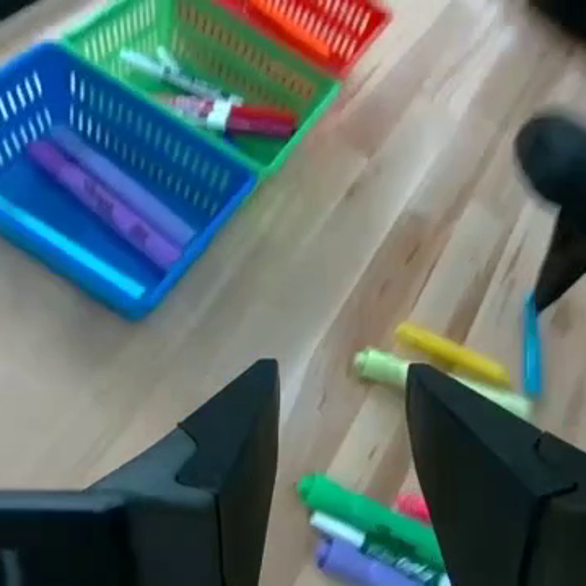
the smooth cylindrical purple marker at column 70, row 176 along-axis offset from the fingertips (inches) = 9
the green basket at column 223, row 51 approach depth from the fingertips (inches) = 13
gap fingertips the red basket at column 327, row 26 (inches) = 17
lateral move to align with the green basket at column 223, row 51 (inches) = 3 left
